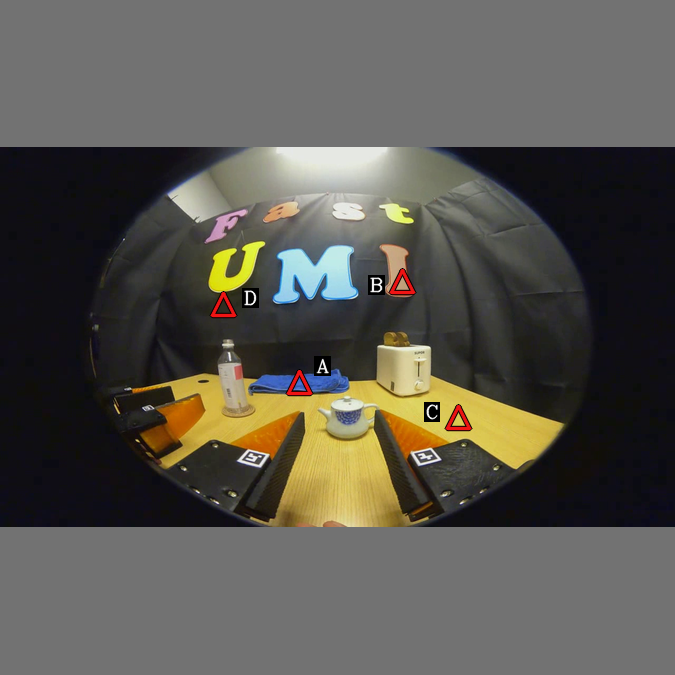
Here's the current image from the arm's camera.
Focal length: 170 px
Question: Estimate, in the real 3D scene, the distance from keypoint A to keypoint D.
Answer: about 53.3 cm

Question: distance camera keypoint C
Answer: about 26.2 cm

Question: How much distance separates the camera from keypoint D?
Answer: about 61.8 cm

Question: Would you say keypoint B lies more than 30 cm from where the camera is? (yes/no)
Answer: yes

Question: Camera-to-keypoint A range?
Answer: about 54.4 cm

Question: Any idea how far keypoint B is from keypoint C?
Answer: about 64.8 cm

